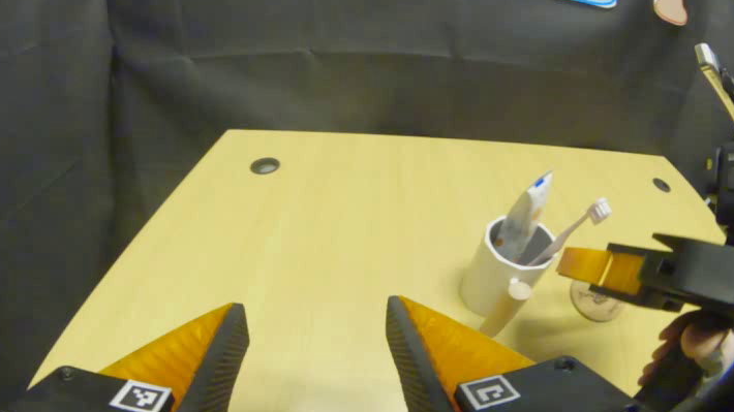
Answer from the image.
more distant: the toothpaste at (524,209) or the desk at (314,245)	desk
further back: the white cup at (495,275) or the spot at (154,21)	spot at (154,21)
the spot at (104,84) depth from viewpoint (centimeters)	64.4
the spot at (447,25) distance from viewpoint (centimeters)	58.9
